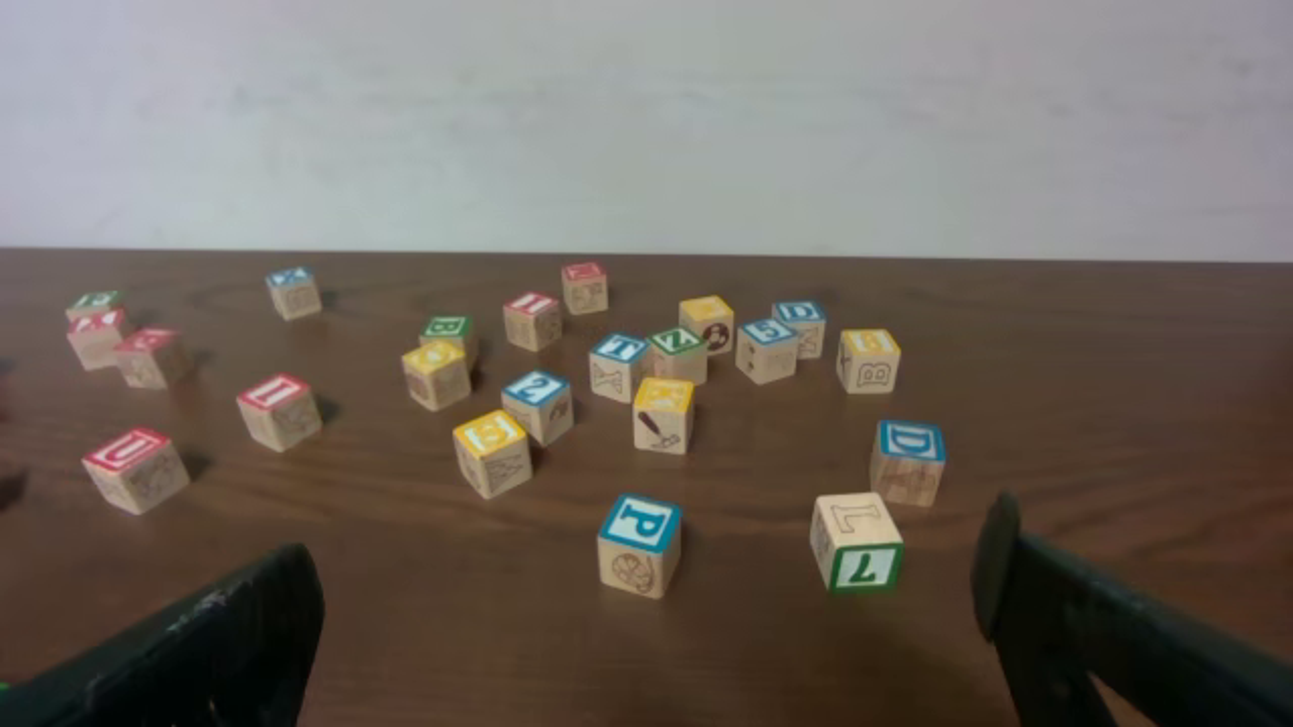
Question: What's the z-distance of the green-edged block seen at (855, 544) from the camera? Round it.
Answer: Around 11 in

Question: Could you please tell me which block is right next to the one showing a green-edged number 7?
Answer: A block with a blue-edged letter D on top is just behind it, to the right.

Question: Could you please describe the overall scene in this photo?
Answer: Many wooden alphabet blocks with coloured edges are scattered across a dark brown wooden surface. A pale, plain wall rises behind it. Two dark gripper fingers reach in from the lower corners.

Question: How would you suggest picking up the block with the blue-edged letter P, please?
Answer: Close the gripper gently on two opposite side faces, then lift it straight up.

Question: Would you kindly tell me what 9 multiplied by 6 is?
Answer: It is 54.

